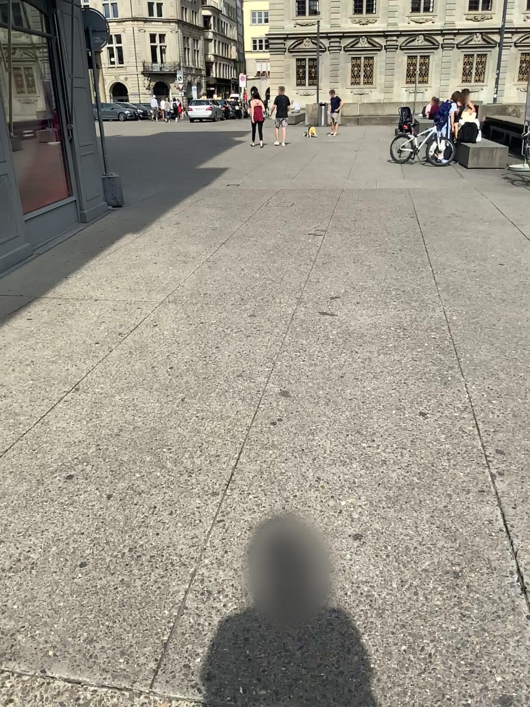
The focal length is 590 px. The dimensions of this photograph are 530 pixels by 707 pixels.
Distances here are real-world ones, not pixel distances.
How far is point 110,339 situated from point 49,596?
240cm

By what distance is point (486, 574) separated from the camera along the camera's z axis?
2.07 m

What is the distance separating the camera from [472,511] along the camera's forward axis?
7.79 ft

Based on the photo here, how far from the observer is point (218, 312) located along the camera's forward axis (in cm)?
464

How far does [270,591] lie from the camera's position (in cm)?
202

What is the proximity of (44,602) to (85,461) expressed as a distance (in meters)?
0.86

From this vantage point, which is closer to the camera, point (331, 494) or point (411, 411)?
point (331, 494)

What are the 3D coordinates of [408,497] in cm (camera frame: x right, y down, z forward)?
(61, 64, 248)

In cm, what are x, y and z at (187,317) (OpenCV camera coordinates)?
(-59, -22, 457)

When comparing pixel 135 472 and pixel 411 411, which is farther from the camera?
pixel 411 411

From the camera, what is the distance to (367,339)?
13.4 ft

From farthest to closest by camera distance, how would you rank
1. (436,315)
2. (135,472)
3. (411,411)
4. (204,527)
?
(436,315), (411,411), (135,472), (204,527)

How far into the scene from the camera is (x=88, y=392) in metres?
3.48

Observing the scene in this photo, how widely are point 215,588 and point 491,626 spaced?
2.98 feet

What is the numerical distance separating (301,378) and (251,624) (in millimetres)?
1832

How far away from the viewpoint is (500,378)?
11.5ft

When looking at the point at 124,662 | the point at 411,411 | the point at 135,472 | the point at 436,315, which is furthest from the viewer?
the point at 436,315

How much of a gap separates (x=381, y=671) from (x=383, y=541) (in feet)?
1.83

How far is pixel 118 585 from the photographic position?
6.77 feet

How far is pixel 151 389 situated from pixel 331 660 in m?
2.04

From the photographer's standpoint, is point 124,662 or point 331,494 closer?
point 124,662

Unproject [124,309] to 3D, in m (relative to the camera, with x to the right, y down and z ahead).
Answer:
(-1.13, -0.30, 4.77)

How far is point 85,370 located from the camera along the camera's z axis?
377 cm
